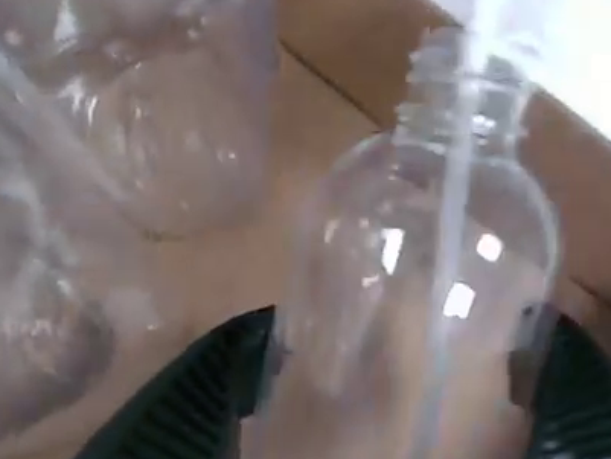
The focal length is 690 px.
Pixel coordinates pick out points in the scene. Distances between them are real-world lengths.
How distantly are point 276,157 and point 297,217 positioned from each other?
0.056 ft

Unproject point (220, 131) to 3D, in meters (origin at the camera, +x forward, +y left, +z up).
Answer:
(0.179, 0.021, 0.025)

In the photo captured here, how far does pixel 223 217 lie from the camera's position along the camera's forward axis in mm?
176

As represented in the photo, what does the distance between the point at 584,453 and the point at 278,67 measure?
13.0 cm

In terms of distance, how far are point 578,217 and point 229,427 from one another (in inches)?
3.45

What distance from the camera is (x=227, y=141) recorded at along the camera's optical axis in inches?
7.03

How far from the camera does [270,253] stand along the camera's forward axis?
17.5 cm

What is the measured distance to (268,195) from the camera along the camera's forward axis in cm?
17.8

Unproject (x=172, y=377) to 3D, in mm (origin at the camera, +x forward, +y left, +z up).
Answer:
(112, 21, -24)

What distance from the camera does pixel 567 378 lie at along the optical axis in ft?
0.349

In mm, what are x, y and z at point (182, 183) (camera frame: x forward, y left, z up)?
(176, 31, 11)

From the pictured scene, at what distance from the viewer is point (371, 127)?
18.4 cm

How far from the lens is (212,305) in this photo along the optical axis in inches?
6.75

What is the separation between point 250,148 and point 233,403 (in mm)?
84

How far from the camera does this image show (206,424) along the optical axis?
10.4cm

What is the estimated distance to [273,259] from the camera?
17.5 centimetres
